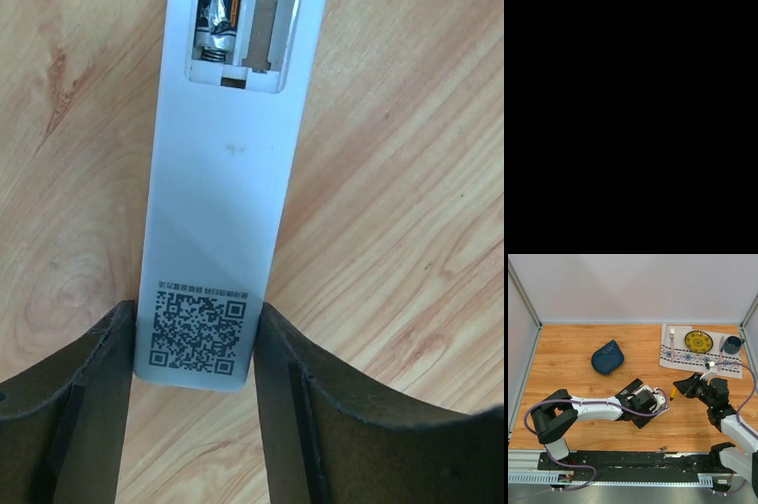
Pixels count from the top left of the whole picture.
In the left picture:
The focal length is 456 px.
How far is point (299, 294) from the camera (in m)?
0.150
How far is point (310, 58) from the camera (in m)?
0.103
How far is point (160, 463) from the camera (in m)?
0.178
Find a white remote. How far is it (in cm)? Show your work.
Location: (212, 200)
Opposite edges: (150, 184), (286, 197)
Span in the image = √((286 − 150)² + (197 − 184)²) = 137 px
Physical span ≈ 3.5 cm
Depth = focal length × physical span ÷ span in the image = 456 × 3.5 ÷ 137 = 11.6 cm
